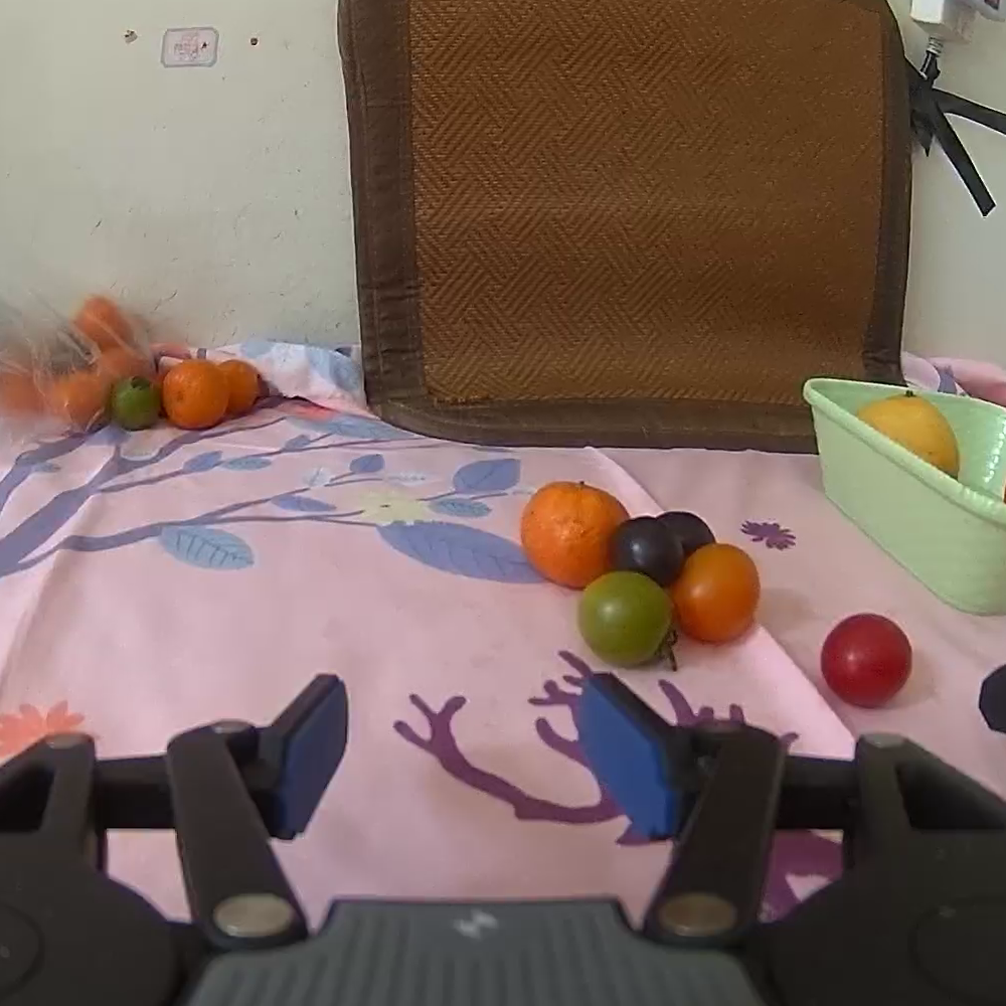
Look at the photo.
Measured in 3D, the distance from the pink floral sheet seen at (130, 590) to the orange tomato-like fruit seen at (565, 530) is 14.7 centimetres.
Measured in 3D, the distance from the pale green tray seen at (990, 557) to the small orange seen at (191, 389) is 37.7 centimetres.
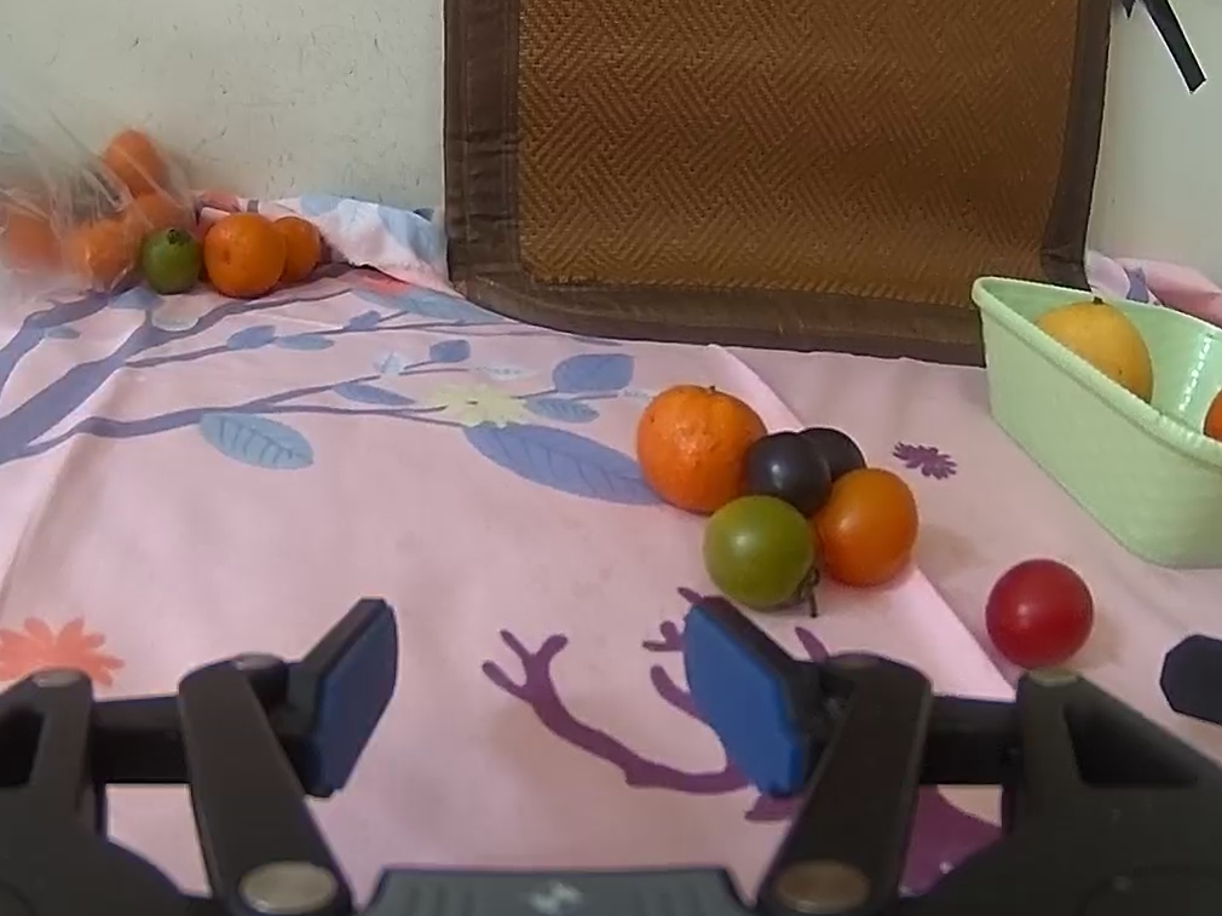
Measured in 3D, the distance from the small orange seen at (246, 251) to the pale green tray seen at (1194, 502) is 37.8 centimetres.
